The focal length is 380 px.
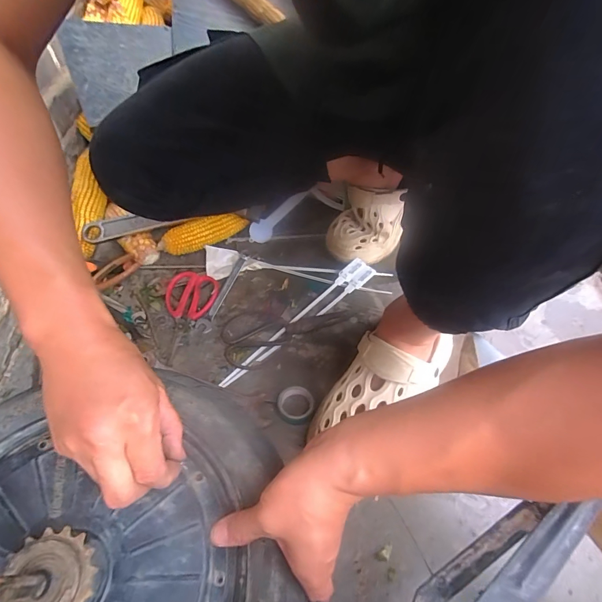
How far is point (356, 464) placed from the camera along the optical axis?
252 millimetres

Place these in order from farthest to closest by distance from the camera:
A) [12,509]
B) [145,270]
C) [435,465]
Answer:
[145,270] > [12,509] > [435,465]

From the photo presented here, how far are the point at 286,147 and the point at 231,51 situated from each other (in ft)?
0.448

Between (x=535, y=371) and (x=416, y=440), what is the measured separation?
0.080m

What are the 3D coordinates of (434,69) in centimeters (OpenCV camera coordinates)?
(11.7, -20.2, 32.8)

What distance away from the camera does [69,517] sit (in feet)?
0.974

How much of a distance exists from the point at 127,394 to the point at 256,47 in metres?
0.417

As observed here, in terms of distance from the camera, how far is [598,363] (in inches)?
7.35

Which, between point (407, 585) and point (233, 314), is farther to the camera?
point (233, 314)

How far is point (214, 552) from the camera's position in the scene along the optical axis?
0.992ft

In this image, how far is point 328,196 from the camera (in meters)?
0.715

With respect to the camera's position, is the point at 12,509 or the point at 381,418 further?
the point at 12,509

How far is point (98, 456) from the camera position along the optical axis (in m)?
0.249

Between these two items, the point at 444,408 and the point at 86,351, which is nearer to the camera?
the point at 444,408

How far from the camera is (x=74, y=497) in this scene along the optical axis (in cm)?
30.6

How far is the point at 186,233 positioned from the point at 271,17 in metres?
0.494

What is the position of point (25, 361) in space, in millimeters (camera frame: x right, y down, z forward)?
(-402, 88, 549)

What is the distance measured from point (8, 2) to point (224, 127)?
0.214m

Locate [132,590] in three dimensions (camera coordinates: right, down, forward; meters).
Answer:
(-0.124, 0.212, 0.275)

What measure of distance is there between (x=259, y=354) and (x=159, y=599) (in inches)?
12.36

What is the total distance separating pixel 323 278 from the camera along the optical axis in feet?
2.081

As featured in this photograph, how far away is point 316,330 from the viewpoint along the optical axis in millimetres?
577

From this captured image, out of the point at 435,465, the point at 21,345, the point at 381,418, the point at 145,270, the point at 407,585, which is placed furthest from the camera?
the point at 145,270
